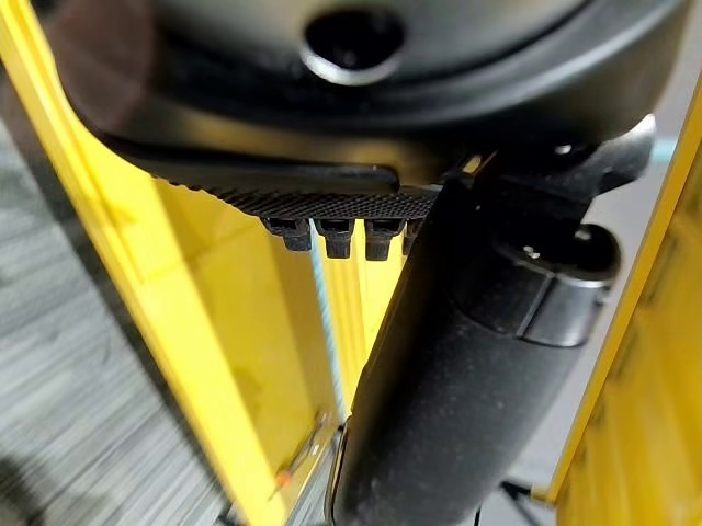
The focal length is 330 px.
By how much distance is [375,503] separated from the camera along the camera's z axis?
0.091 m

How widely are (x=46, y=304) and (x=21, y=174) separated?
0.211m

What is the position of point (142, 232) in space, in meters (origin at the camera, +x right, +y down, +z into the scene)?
(-0.360, -0.070, 0.528)

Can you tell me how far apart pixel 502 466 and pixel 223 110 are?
9.1cm

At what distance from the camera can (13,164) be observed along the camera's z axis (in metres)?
0.493

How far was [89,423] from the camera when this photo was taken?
24.96 inches

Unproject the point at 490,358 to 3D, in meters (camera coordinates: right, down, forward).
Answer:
(0.023, 0.016, 0.062)

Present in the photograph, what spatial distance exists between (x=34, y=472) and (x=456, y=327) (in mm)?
839

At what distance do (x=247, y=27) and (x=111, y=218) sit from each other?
56.9cm

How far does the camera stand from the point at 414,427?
0.078 meters

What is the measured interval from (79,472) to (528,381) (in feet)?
2.904

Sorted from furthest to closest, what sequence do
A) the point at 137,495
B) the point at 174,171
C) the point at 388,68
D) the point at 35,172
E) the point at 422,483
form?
the point at 137,495
the point at 35,172
the point at 422,483
the point at 174,171
the point at 388,68

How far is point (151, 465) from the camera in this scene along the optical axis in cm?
76.7

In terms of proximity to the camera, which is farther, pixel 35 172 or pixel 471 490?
pixel 35 172

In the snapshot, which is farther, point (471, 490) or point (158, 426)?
point (158, 426)

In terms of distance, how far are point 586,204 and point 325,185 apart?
46mm

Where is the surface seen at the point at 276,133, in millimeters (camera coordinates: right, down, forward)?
(-15, -23, 53)

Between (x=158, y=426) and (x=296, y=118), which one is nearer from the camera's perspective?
(x=296, y=118)

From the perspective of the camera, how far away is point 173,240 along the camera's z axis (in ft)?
1.903

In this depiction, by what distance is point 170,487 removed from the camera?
2.696ft

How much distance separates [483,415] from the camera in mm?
69

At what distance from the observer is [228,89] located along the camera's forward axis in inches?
1.91

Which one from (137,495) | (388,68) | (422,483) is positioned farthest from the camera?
(137,495)
